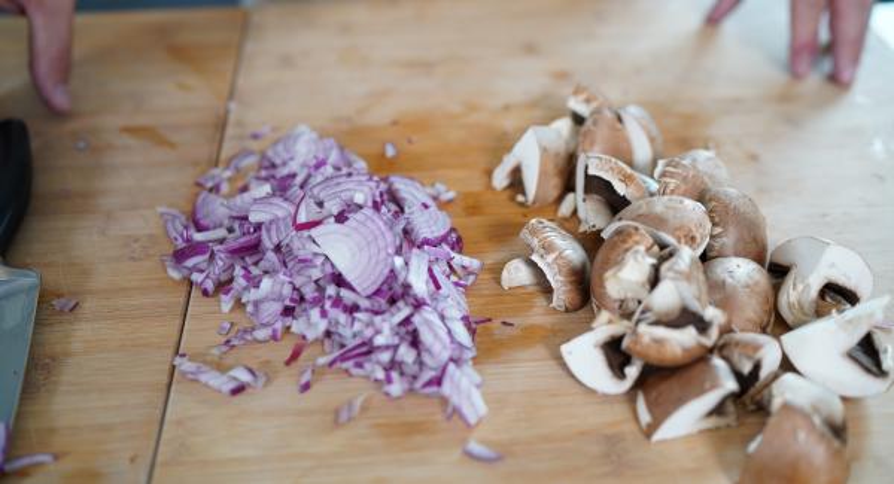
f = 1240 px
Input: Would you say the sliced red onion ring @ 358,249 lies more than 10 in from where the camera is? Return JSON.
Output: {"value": true}
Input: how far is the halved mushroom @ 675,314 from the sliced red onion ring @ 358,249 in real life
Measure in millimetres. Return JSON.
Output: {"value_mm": 153}
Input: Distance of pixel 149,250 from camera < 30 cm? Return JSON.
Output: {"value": false}
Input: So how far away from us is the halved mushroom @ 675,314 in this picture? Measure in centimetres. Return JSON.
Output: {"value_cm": 54}
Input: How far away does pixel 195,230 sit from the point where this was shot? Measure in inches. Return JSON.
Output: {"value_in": 26}
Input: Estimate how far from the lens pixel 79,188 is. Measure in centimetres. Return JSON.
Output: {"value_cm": 69}
